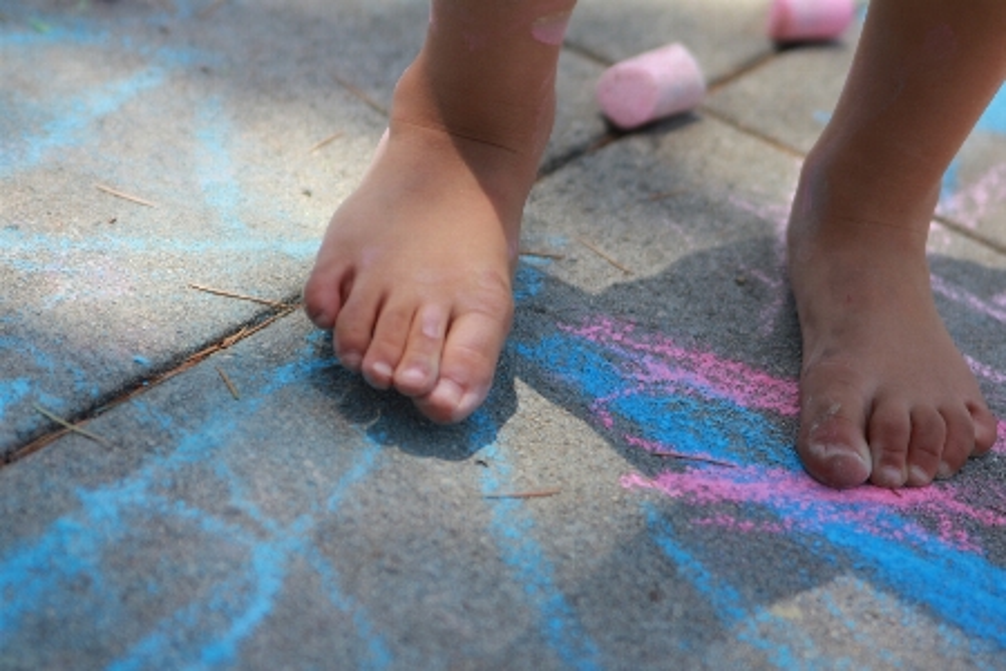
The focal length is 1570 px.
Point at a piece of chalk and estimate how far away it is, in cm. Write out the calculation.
Location: (651, 86)
Edge pixels: (600, 104), (700, 70)
Size in pixels = √((700 − 600)² + (104 − 70)²) = 106 px
Real size ≈ 4.3 cm
Depth = focal length × real size ÷ size in pixels = 1570 × 4.3 ÷ 106 = 63.7 cm
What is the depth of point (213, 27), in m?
0.657
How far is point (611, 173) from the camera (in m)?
0.613
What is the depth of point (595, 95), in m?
0.653
